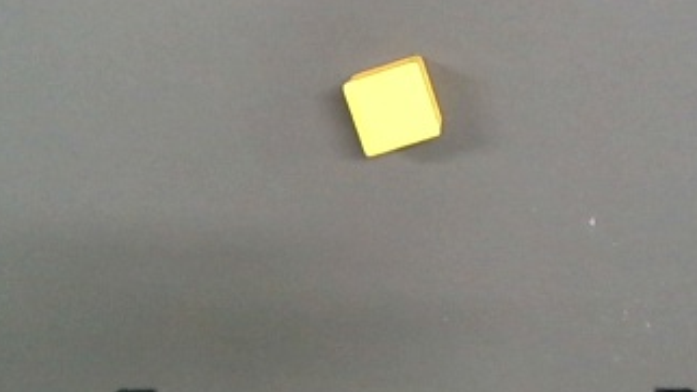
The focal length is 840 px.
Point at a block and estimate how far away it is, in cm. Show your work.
Position in the image: (392, 102)
Edge pixels: (354, 119), (434, 93)
Apparent span = √((434 − 354)² + (119 − 93)²) = 84 px
True span ≈ 5.3 cm
Distance from the camera = focal length × true span ÷ apparent span = 840 × 5.3 ÷ 84 = 53.0 cm
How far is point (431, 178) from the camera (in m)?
0.586
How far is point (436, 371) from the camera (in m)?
0.607
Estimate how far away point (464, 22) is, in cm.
57.0
